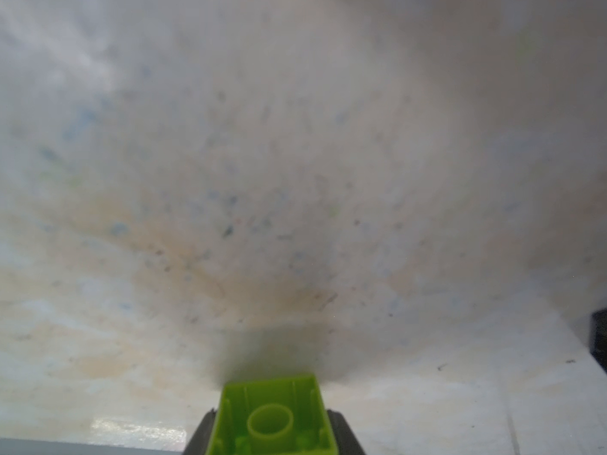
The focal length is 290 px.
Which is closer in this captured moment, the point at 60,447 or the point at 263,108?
the point at 263,108

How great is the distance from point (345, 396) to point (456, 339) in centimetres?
4.6

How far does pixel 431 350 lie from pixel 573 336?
0.045 meters

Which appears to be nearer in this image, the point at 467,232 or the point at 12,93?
the point at 12,93

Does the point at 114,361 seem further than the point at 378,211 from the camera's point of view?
Yes

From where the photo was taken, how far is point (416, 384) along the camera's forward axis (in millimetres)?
108

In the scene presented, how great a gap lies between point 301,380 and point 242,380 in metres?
0.019

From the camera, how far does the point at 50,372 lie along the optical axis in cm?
7.2

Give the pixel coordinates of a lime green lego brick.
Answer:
(271,429)

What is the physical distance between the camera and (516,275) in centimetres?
6.8

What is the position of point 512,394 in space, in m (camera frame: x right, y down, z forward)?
(0.093, 0.070, 0.134)

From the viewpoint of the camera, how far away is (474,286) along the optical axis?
0.225 feet

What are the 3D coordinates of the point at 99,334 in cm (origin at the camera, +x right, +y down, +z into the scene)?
(-4.9, 2.4, 6.4)

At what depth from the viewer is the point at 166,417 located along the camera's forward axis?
4.16 inches

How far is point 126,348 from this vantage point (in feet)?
0.224

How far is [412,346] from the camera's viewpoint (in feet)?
0.281

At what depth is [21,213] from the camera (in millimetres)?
41

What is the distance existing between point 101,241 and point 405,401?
0.415ft
